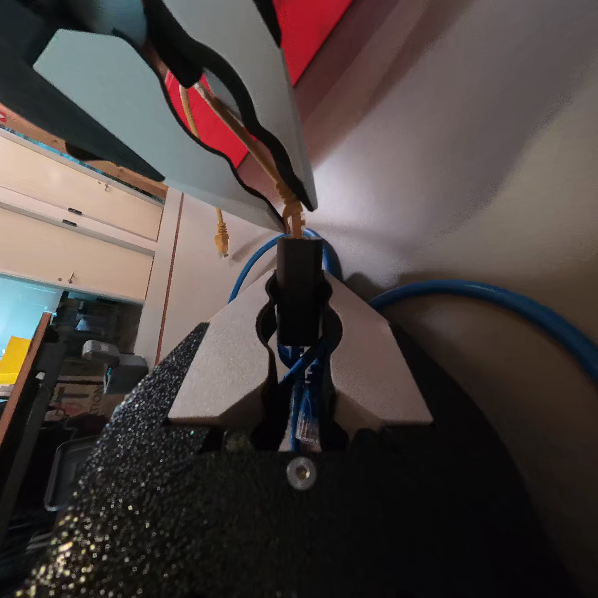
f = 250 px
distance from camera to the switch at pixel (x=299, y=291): 116 mm
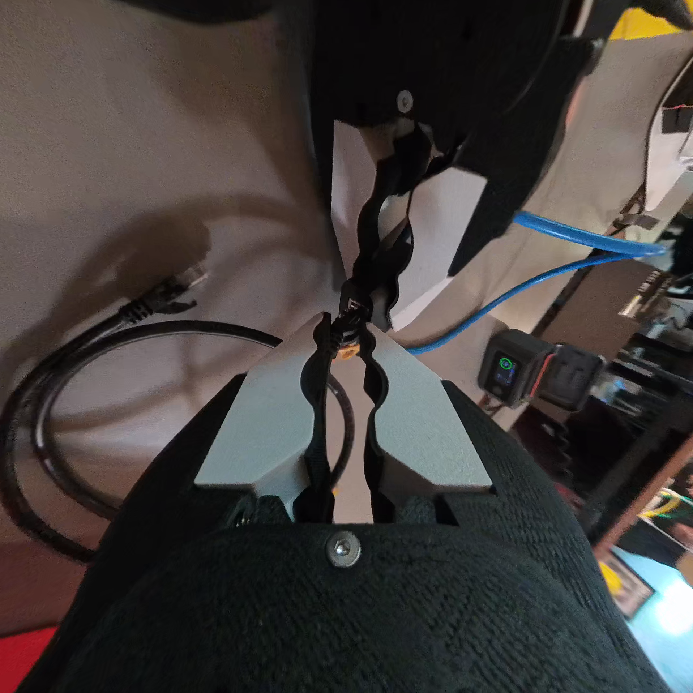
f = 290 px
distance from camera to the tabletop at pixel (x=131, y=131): 108 mm
